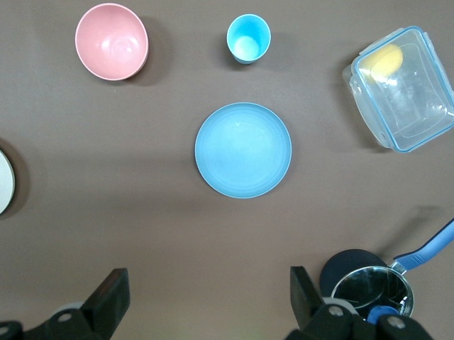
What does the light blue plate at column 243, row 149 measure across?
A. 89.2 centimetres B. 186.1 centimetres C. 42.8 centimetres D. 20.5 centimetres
D
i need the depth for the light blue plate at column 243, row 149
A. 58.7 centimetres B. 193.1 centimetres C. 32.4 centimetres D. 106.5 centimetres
A
